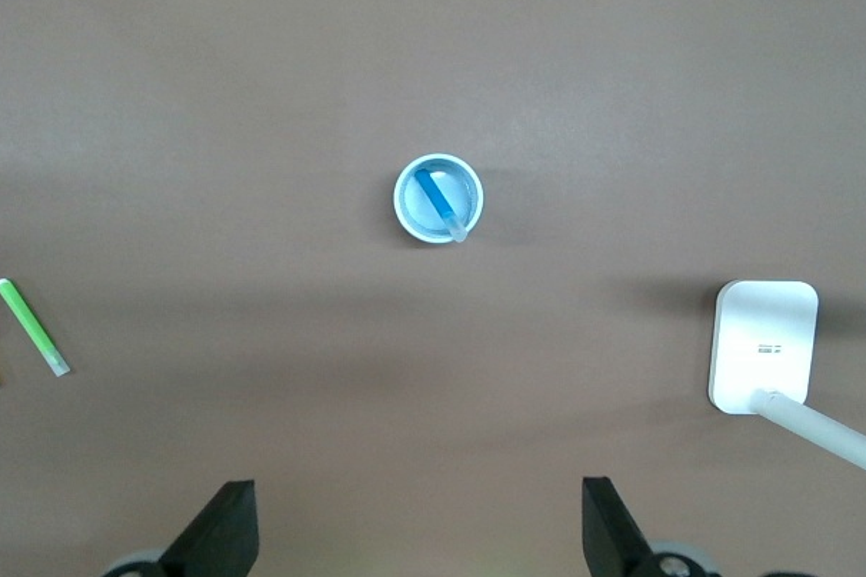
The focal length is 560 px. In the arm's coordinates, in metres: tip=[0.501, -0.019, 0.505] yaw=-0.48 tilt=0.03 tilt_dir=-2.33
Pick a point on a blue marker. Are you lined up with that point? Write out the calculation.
Blue marker: pixel (458, 230)
Where the gripper would land: (446, 278)
Gap right in the picture: about 0.014 m
Gap up in the picture: about 0.062 m
Picture right, in the arm's axes = (cos(yaw), sin(yaw)) = (cos(-0.48), sin(-0.48)) = (0.887, -0.462)
Picture up, in the arm's axes = (-sin(yaw), cos(yaw)) = (0.462, 0.887)
Move = gap right * picture right + gap up * picture up = 0.014 * (0.887, -0.462) + 0.062 * (0.462, 0.887) = (0.041, 0.049) m
Goal = tip + move = (0.501, -0.019) + (0.041, 0.049) = (0.542, 0.030) m
Distance to move = sqrt(0.041^2 + 0.049^2) = 0.064 m
Lined up (within 0.02 m)? 0.064 >= 0.02, so no
